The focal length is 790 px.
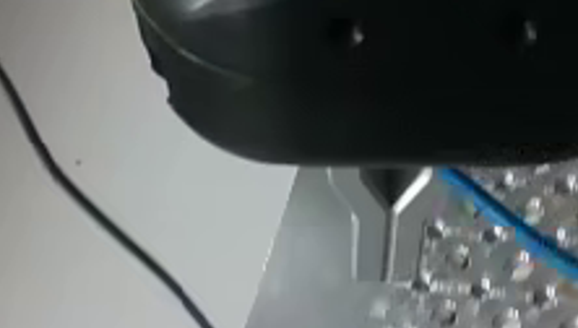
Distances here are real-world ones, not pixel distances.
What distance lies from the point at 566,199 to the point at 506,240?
2.3 cm

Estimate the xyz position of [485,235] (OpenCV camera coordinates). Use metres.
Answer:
(0.065, 0.024, 0.259)

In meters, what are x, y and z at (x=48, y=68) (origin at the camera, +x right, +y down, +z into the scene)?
(-0.472, -0.184, 1.605)

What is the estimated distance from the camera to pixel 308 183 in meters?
0.303

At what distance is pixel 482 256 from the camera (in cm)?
25.5

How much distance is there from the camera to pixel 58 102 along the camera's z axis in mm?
1535

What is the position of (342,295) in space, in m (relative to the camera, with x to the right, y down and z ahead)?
(0.018, 0.045, 0.270)

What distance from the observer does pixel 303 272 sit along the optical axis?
28.1 cm

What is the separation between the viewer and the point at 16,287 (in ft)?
4.558

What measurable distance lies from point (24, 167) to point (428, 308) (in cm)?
140.6

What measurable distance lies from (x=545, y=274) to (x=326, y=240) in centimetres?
7.9

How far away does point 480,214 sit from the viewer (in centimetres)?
26.3

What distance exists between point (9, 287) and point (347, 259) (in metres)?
1.245

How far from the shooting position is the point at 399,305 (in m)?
0.258

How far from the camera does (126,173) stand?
1.367m

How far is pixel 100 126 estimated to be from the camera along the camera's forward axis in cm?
145.5

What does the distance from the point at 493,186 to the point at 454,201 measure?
0.014 meters
